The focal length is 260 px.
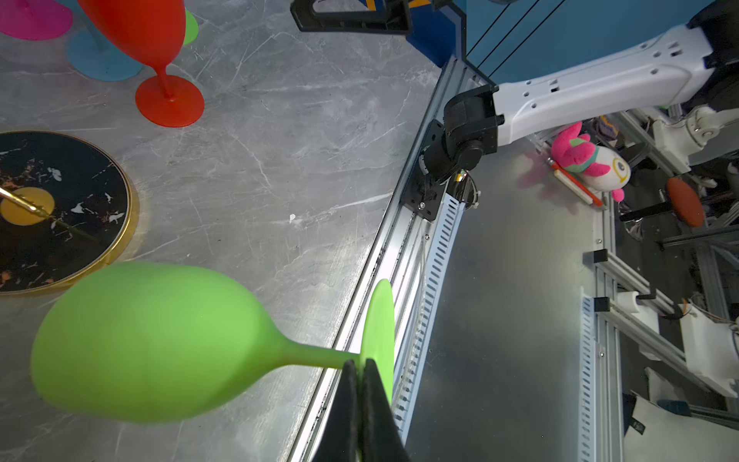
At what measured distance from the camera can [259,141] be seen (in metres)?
0.37

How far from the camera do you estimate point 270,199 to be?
0.36 meters

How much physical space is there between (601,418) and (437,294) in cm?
40.2

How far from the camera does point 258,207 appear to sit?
0.35m

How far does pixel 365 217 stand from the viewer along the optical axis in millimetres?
405

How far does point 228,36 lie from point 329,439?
508 mm

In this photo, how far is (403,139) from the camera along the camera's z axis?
482mm

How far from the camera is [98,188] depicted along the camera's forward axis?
270 millimetres

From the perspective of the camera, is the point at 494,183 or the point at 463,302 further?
the point at 494,183

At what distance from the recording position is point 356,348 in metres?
0.35

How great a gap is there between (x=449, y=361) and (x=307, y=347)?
364 mm

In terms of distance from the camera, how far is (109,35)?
226 millimetres

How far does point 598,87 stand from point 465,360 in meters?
0.38

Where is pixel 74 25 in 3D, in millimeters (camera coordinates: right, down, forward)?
(-357, -235, 322)

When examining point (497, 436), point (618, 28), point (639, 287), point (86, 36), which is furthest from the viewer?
point (639, 287)

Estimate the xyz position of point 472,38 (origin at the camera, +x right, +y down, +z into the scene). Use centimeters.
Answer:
(24.9, -38.9, 57.2)

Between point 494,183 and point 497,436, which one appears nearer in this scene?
point 497,436

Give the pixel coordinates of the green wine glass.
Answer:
(152, 343)
